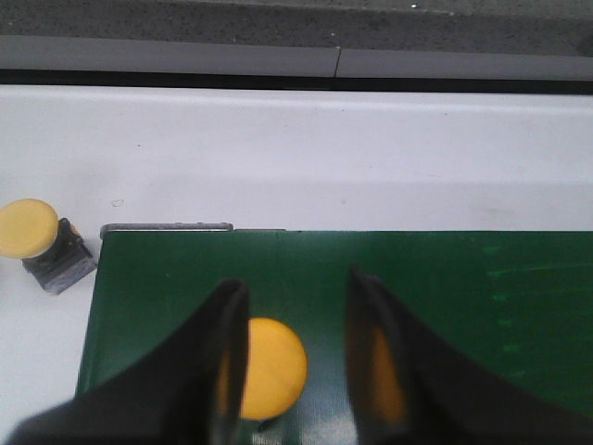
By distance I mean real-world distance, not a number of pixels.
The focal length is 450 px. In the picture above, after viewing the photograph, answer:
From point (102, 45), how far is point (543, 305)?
0.369 meters

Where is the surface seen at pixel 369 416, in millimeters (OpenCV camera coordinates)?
(15, 45, 97)

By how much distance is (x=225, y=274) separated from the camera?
10.59 inches

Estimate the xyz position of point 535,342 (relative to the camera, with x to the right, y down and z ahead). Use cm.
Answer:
(13.7, 8.1, 26.4)

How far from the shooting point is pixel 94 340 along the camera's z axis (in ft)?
0.815

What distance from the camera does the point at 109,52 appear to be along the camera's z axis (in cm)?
37.7

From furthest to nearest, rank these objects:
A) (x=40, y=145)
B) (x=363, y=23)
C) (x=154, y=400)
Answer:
1. (x=40, y=145)
2. (x=363, y=23)
3. (x=154, y=400)

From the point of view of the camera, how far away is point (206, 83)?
0.415 metres

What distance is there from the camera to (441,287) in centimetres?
27.5

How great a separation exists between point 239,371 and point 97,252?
26.9cm

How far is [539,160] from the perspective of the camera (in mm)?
404

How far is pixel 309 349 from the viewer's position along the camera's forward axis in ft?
0.832

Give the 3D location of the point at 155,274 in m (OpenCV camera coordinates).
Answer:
(-0.083, 0.043, 0.266)

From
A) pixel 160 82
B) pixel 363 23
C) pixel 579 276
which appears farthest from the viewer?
pixel 160 82

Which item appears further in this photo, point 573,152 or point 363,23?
point 573,152

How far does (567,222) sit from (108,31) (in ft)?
1.300

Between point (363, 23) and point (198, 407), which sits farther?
point (363, 23)

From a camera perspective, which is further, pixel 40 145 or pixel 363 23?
pixel 40 145

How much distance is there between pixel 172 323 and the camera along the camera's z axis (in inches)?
10.05

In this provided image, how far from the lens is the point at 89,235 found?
1.126 ft

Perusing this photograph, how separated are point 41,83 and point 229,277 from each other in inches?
10.81

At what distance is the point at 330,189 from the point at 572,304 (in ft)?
0.606

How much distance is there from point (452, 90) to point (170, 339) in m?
0.411
